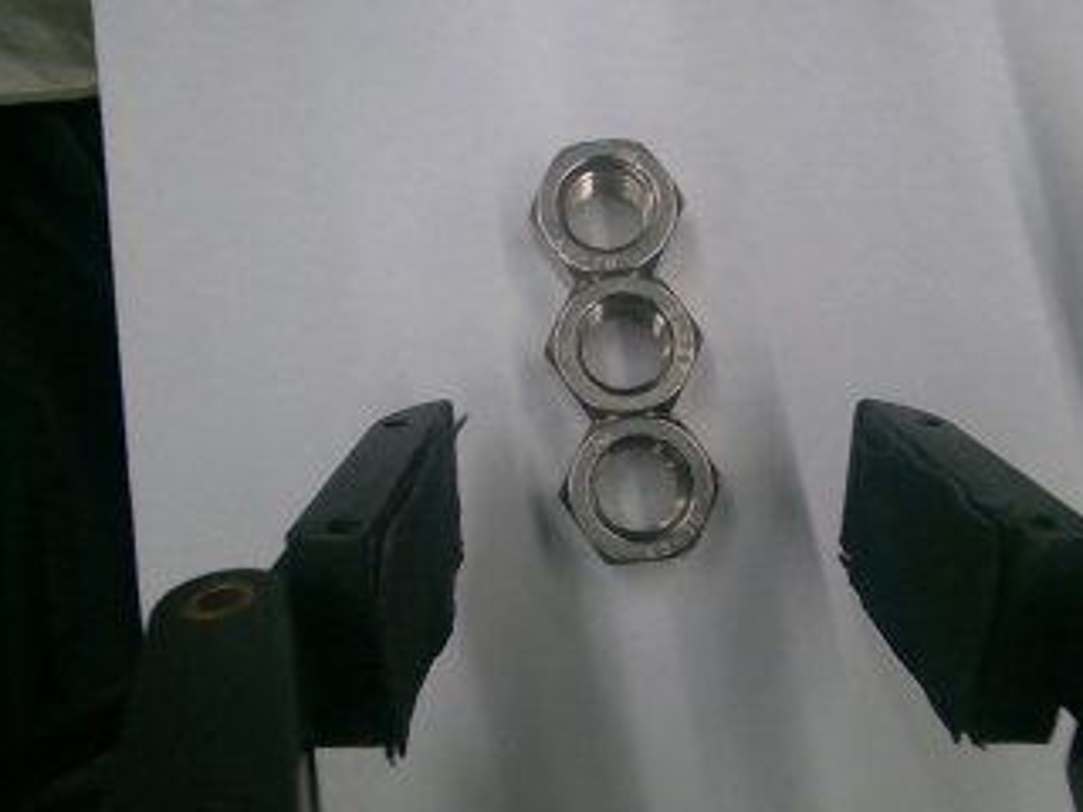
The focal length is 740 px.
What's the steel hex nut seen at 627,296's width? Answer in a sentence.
The span of the steel hex nut seen at 627,296 from edge to edge is 0.021 meters.

